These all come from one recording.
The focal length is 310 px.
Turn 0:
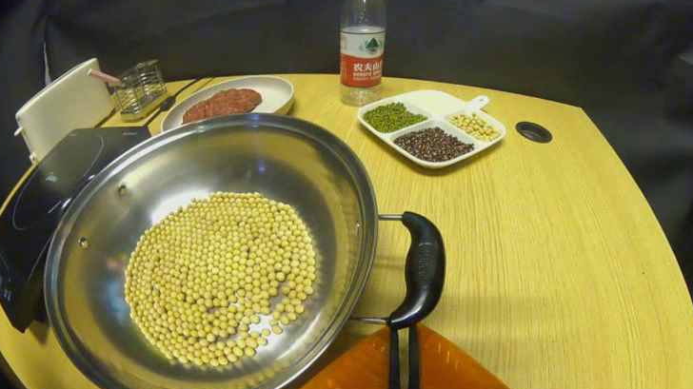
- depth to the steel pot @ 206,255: 0.222 metres
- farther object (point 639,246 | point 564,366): point 639,246
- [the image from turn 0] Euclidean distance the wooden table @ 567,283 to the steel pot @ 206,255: 0.291 metres
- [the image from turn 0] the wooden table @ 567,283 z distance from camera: 0.184 metres
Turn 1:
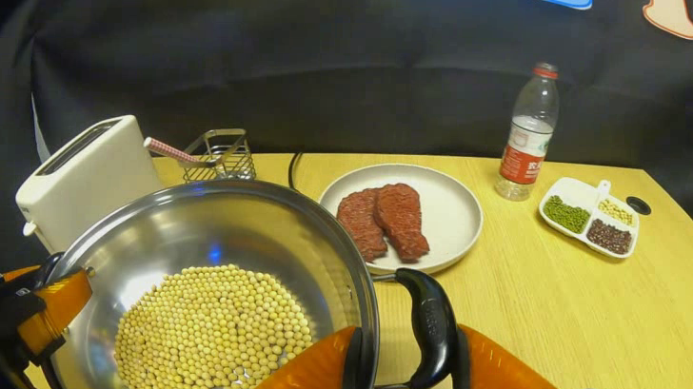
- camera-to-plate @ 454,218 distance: 0.367 metres
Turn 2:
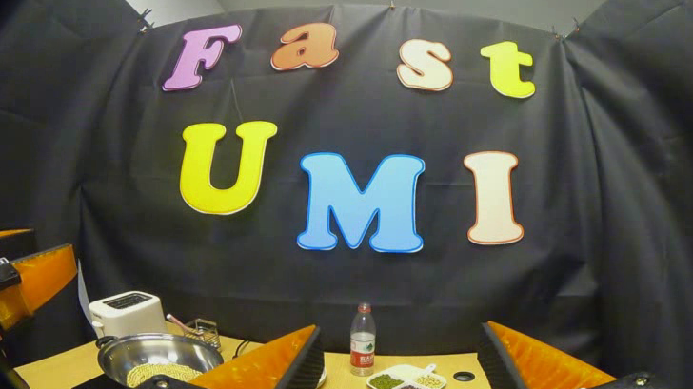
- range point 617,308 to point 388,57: 1.105 metres
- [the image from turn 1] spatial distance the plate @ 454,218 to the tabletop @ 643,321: 0.291 metres
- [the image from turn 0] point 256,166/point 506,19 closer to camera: point 256,166
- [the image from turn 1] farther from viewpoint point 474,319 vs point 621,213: point 621,213
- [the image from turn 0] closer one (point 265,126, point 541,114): point 265,126
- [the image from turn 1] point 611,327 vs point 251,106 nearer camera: point 611,327
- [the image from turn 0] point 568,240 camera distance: 0.216 metres
